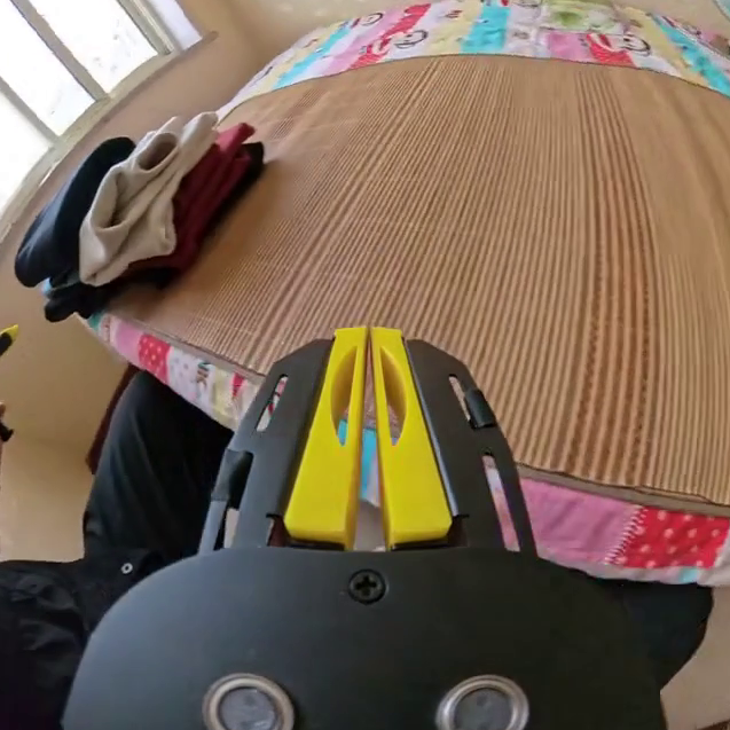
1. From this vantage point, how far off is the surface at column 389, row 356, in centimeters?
10.7
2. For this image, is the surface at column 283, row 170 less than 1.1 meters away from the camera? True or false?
True
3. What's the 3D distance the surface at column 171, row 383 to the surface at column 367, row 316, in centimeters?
26.6
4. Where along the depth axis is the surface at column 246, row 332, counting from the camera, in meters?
0.321
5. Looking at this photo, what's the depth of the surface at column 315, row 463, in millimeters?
73
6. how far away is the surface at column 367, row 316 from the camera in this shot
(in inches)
11.0
